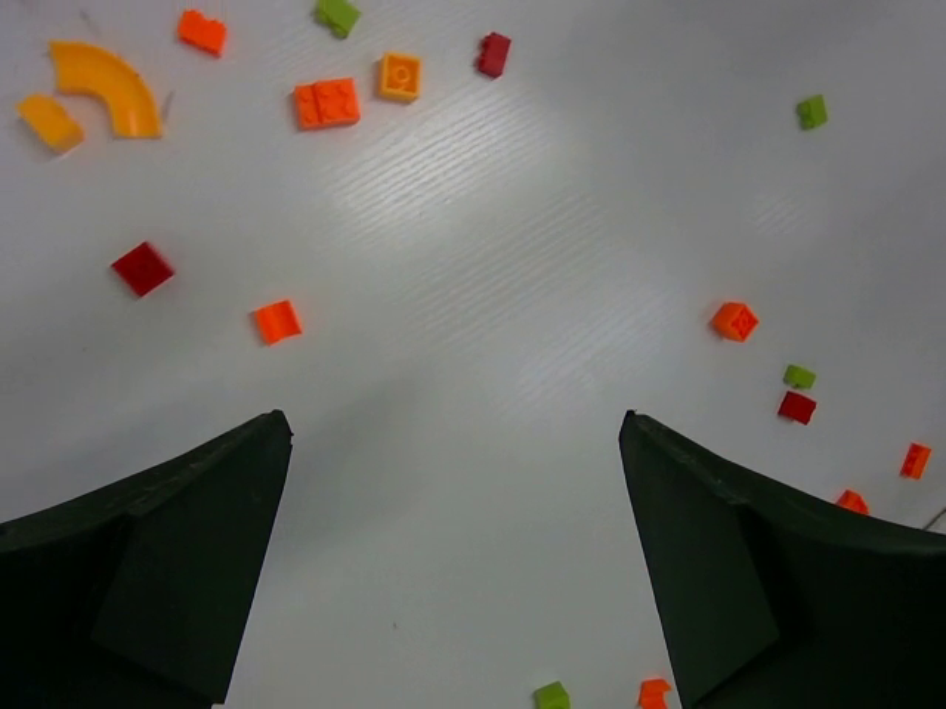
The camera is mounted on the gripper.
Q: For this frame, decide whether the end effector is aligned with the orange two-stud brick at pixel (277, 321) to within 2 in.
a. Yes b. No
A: b
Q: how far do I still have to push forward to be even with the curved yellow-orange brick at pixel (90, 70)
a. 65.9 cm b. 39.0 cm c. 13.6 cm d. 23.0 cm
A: c
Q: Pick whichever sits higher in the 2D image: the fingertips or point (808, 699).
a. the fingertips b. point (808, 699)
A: a
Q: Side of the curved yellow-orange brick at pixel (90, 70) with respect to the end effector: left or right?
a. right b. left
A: b
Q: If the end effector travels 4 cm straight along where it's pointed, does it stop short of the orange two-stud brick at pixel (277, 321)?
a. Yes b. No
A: a
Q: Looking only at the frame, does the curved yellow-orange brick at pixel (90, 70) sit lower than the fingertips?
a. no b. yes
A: a
